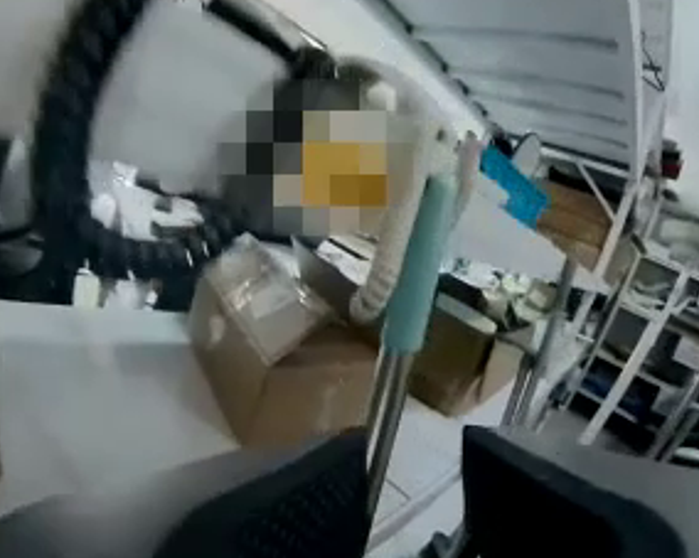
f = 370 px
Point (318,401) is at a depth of 539 millimeters.
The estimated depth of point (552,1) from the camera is 479 millimeters.
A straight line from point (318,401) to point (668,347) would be 2730 millimeters long.
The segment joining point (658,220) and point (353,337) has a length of 2747 millimeters.
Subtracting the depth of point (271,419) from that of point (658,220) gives 1633 millimeters.
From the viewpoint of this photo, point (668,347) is 2039 millimeters away.
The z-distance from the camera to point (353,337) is 634 millimeters.
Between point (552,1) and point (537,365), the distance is 646 millimeters.
